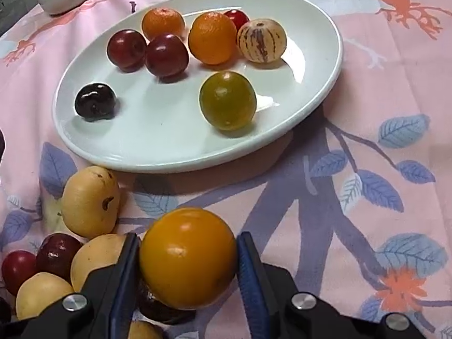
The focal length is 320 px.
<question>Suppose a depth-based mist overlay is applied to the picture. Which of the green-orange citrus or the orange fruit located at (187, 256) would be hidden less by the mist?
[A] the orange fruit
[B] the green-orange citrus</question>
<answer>[A]</answer>
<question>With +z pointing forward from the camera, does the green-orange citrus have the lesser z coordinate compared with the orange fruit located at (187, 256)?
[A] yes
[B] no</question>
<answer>[B]</answer>
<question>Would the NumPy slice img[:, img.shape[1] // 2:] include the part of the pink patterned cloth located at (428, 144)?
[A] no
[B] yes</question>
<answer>[B]</answer>
